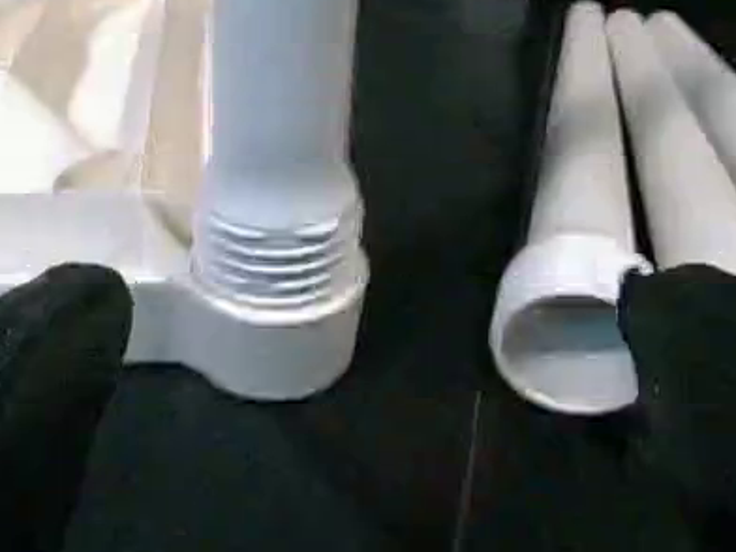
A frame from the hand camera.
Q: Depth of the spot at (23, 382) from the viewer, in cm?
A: I'd say 7.1 cm.
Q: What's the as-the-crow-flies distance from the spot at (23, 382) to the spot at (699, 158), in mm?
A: 332 mm or so.
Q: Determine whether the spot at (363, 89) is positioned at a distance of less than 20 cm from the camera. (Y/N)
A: N
